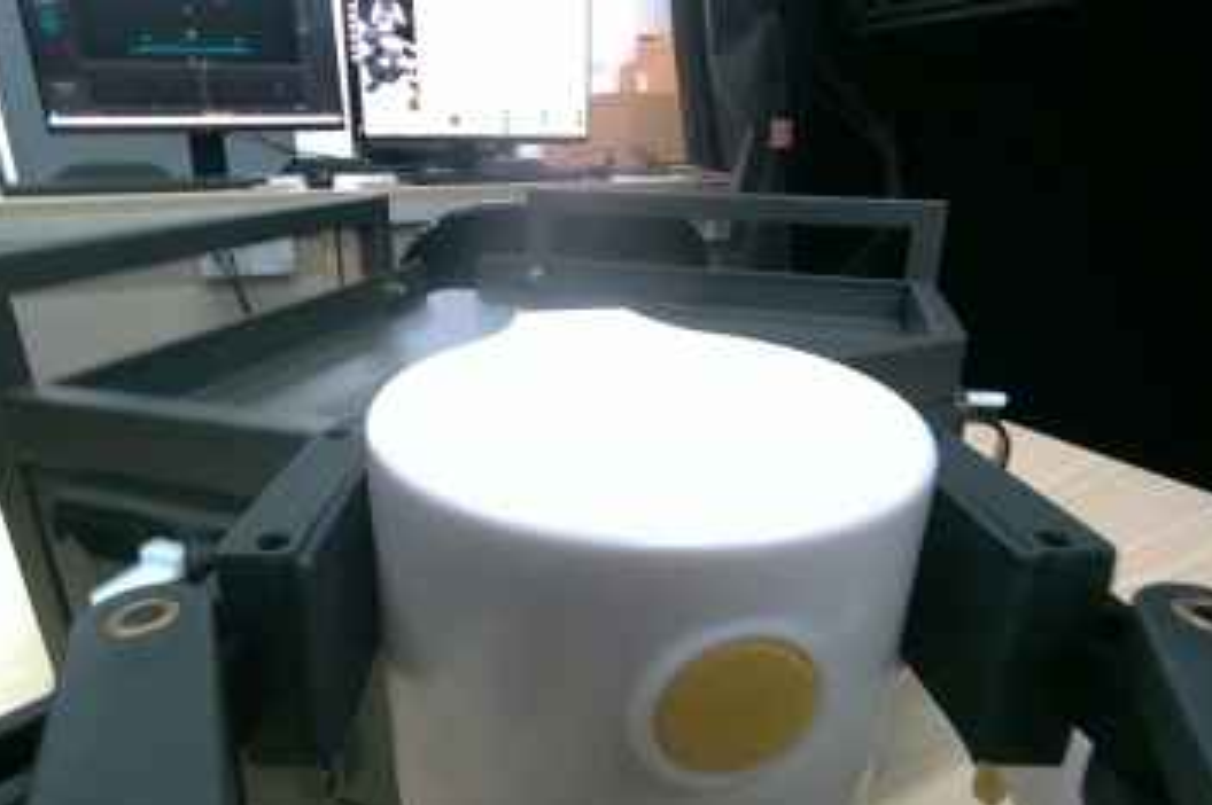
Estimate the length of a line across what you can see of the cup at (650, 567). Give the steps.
Physical size ≈ 5.2 cm
Opposite edges: (380, 567), (914, 567)
Size in pixels = 914 - 380 = 534 px
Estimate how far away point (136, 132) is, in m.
1.621
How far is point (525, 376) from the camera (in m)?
0.088
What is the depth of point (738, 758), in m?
0.066
